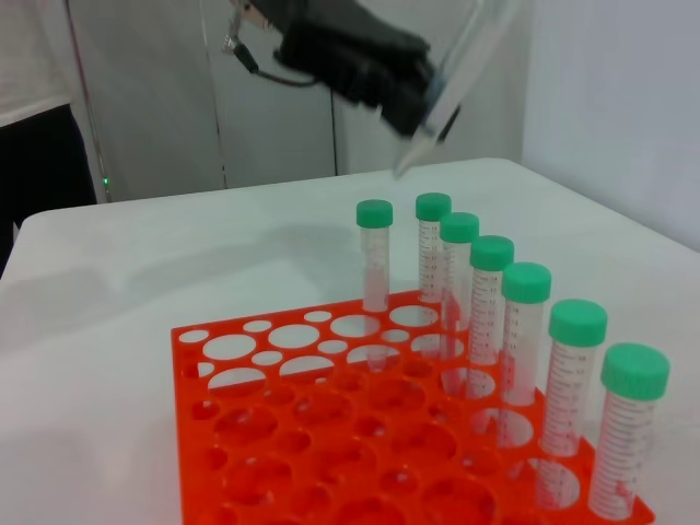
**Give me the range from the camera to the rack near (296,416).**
314 millimetres

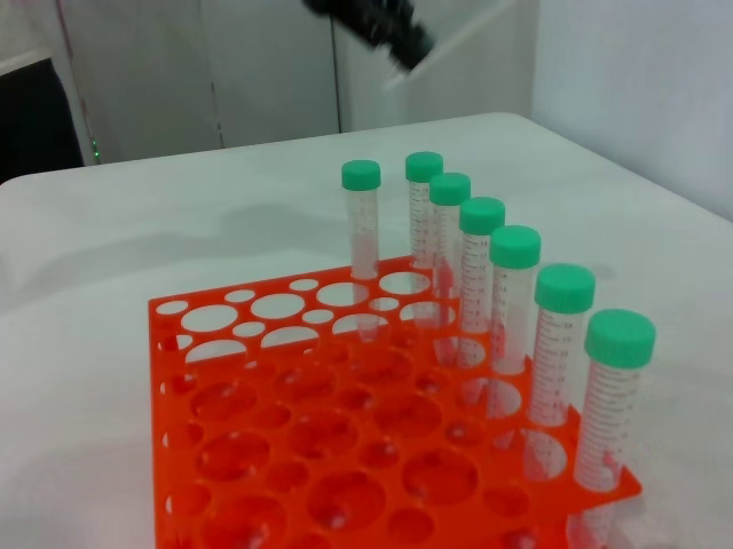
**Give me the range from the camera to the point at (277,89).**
2190 millimetres

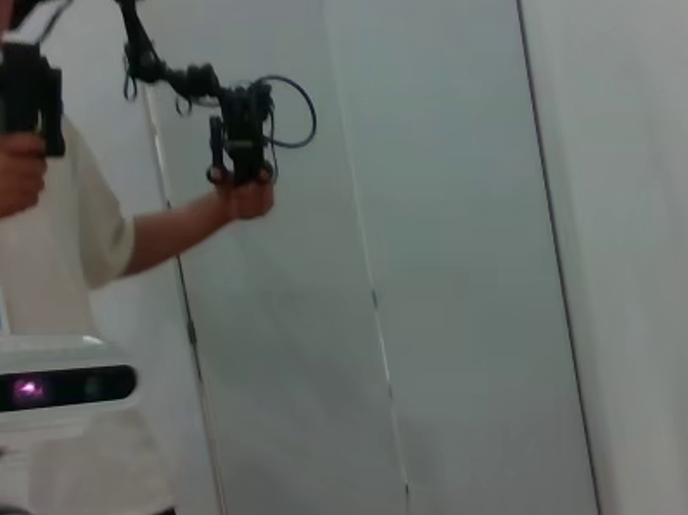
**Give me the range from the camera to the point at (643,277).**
1724 millimetres

